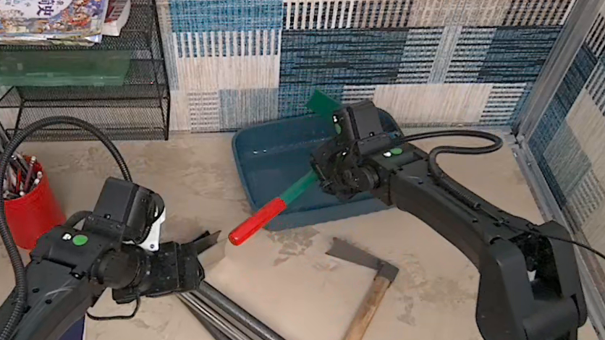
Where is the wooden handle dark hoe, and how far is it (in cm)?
(386, 273), 98.2 cm
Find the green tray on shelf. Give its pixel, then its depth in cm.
(1, 67), 101.0 cm
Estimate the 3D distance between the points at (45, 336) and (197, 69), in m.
0.750
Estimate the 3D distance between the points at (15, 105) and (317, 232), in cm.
70.0
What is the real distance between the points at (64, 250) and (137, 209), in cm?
11.6
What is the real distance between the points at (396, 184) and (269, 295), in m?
0.373
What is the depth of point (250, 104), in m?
1.217
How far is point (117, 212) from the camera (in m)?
0.629
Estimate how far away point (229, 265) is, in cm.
101.3
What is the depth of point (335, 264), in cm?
102.2
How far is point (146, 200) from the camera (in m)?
0.663
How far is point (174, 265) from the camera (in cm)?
72.0
